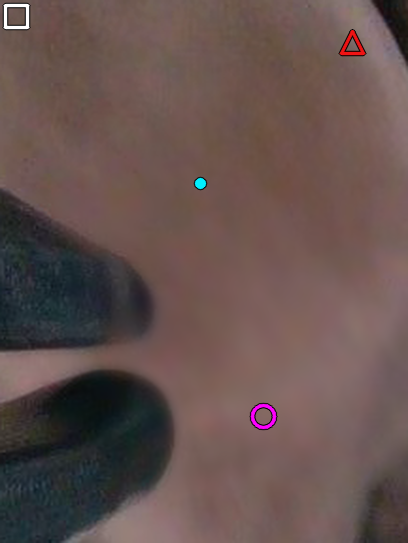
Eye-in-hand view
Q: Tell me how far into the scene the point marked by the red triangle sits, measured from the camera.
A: 77.3 cm
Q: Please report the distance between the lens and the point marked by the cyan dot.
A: 53.7 cm
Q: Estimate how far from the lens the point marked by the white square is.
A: 51.9 cm
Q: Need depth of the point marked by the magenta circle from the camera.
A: 51.7 cm
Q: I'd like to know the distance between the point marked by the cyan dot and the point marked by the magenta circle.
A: 16.3 cm
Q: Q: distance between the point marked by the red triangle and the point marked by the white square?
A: 37.3 cm
